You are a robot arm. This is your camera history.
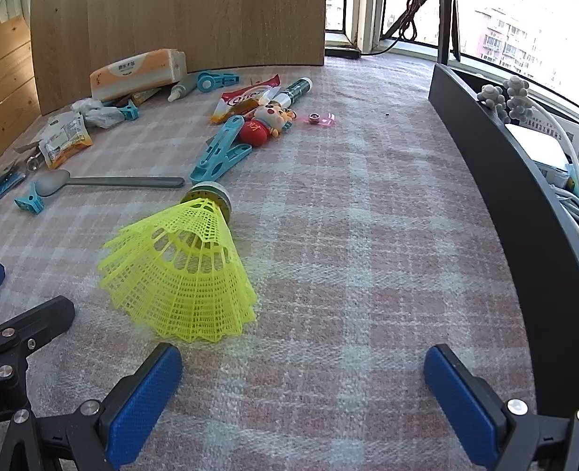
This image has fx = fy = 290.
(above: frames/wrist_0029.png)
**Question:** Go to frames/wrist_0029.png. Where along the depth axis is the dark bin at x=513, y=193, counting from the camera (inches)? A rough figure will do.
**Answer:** About 5 in from the camera.

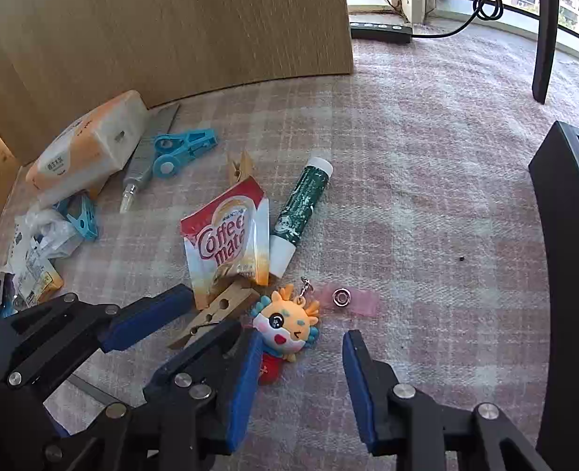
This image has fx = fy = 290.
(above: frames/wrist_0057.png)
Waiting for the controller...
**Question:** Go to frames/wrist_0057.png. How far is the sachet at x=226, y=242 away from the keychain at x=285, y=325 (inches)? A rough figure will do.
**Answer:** It's about 2 in.

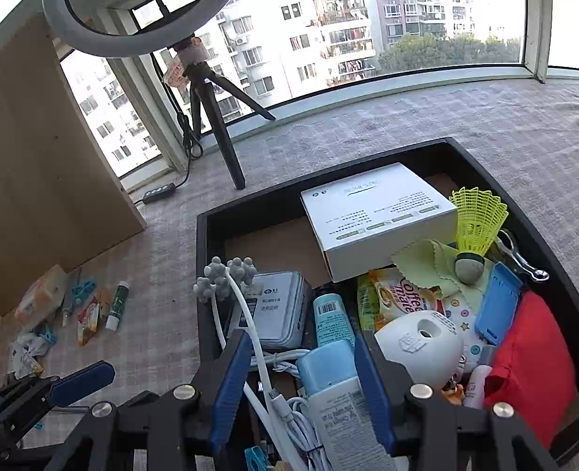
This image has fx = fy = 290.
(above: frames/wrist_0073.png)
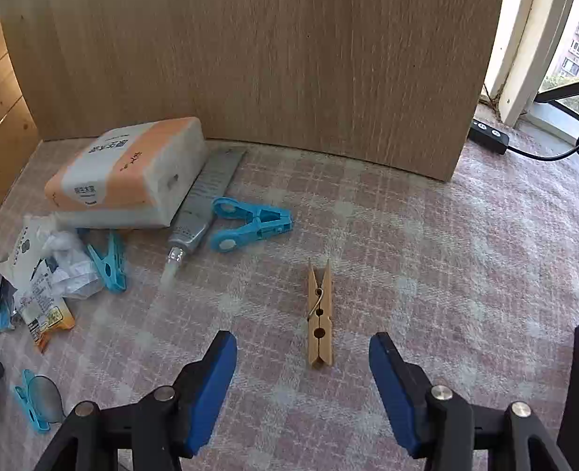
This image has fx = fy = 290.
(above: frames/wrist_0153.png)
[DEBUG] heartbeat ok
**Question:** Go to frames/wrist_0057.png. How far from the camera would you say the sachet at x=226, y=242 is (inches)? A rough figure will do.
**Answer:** 6 in, roughly.

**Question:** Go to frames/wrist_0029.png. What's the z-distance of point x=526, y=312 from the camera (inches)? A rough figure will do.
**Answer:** It's 4 in away.

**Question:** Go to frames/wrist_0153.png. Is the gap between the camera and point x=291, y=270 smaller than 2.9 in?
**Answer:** no

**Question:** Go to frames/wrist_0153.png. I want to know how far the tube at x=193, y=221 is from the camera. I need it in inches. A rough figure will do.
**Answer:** 7 in, roughly.

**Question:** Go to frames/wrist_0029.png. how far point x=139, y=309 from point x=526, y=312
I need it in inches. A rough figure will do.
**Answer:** Close to 8 in.

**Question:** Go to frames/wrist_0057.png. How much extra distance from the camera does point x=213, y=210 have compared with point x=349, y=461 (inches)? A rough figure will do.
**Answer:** Estimated 2 in.

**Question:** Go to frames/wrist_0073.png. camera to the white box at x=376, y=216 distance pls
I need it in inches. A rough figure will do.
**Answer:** Maybe 9 in.

